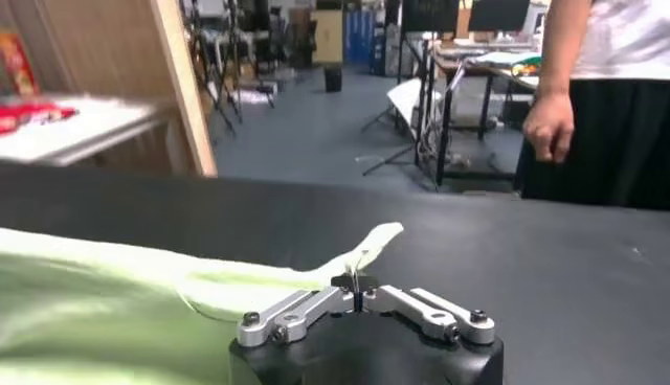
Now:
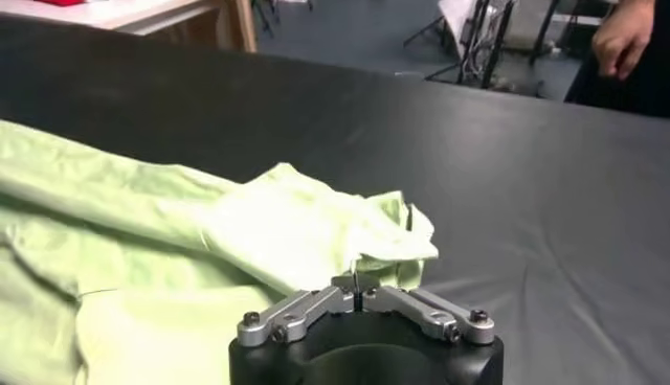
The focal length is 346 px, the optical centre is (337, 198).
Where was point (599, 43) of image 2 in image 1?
[530, 131]
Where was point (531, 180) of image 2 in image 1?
[485, 308]
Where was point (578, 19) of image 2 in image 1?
[513, 97]
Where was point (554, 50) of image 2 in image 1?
[498, 124]
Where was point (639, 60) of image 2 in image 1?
[570, 144]
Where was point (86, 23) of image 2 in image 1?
[8, 155]
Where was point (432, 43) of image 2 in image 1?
[388, 127]
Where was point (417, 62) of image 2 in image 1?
[375, 147]
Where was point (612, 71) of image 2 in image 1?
[548, 156]
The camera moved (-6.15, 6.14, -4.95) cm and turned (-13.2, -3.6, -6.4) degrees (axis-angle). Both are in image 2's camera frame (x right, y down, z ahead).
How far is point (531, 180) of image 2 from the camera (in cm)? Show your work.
Match in image 1: (485, 308)
Lens distortion: small
Without the rotation = (485, 308) rotated by (13.2, 3.6, 6.4) degrees = (495, 243)
Shift in y = 243 - 180 = 63 px
Pixels from centre = 243 - 198 = 45 px
Depth = (focal length * move down - pixels from centre * move ahead) / shift = (346 * 6.14 - 45 * (-4.95)) / 63 = (2124.44 - (-222.75)) / 63 = 2347.19 / 63 = 37.3 cm
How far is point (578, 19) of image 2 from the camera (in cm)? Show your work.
Match in image 1: (513, 97)
Lens distortion: small
Without the rotation = (513, 97) rotated by (13.2, 3.6, 6.4) degrees = (577, 22)
Shift in y = 22 - 19 = 3 px, too small to triangulate
Depth by eye ~ 300.5 cm
